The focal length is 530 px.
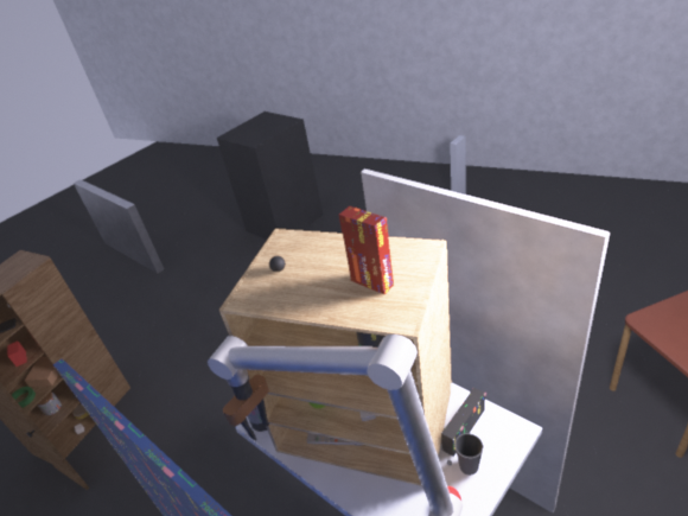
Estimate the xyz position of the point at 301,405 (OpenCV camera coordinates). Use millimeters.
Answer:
(-116, 407, 1453)

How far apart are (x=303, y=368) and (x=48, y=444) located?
1.84 metres

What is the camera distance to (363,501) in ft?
4.49

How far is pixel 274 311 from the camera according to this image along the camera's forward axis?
1.15 meters

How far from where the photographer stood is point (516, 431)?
57.60 inches

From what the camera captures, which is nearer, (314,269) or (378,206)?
(314,269)

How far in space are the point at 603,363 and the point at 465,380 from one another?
1.05m

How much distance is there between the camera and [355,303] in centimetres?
112.8

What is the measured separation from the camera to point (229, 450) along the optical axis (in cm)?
255.0

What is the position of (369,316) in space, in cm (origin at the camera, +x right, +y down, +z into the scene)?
(5.3, 12.0, 109.0)

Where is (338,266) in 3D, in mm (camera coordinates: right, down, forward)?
(-13, 20, 1236)

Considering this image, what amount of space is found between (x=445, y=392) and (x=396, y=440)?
0.22 metres

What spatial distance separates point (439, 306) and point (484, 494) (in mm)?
509

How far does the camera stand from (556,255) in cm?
140.9

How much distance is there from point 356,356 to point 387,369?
7.6cm

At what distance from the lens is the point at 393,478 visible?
4.594 ft

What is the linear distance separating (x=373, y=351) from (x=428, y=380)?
0.34 m

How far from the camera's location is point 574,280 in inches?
55.76

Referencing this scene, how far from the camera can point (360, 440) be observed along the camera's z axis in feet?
4.39
